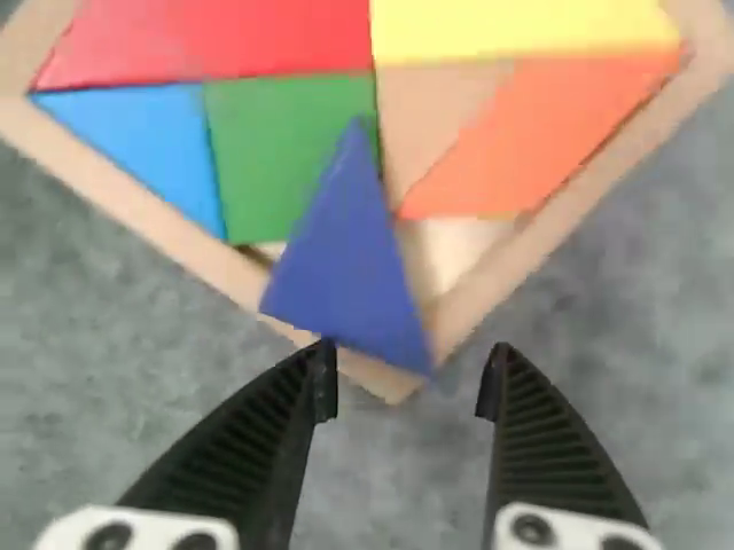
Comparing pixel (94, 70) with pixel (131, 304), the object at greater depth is pixel (131, 304).
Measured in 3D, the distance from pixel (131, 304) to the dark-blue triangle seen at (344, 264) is six centimetres.
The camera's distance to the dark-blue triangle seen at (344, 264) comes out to twelve centimetres.
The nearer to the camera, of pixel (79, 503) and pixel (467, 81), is pixel (467, 81).
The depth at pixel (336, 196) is twelve centimetres.
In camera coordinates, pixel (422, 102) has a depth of twelve centimetres.
